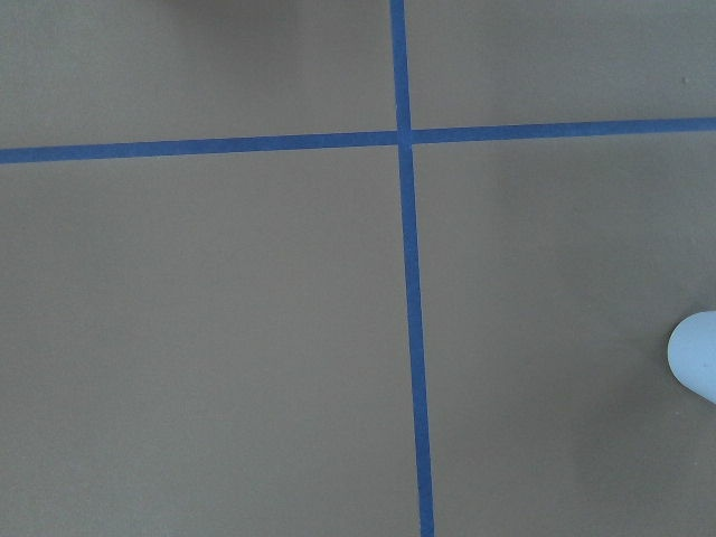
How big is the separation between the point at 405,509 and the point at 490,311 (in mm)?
152

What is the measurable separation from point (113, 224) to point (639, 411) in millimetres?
394

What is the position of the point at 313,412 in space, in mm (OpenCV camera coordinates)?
(-31, 98, 363)

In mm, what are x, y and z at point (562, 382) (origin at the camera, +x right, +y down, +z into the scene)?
(145, 79, 371)

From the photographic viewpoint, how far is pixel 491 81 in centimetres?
36.7

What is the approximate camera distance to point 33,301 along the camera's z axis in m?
0.355

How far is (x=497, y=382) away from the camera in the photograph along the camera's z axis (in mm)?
369

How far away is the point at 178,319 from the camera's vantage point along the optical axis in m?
0.359

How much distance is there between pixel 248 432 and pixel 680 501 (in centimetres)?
31.5

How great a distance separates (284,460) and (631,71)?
0.370 metres

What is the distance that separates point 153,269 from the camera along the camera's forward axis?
35.8 centimetres

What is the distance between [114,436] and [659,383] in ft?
1.268

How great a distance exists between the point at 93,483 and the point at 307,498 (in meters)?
0.147

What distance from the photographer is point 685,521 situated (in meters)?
0.376

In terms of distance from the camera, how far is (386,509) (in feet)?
1.201

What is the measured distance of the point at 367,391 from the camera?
365 millimetres

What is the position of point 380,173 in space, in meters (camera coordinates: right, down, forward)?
(0.016, -0.068, 0.364)

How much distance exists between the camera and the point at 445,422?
1.206 feet
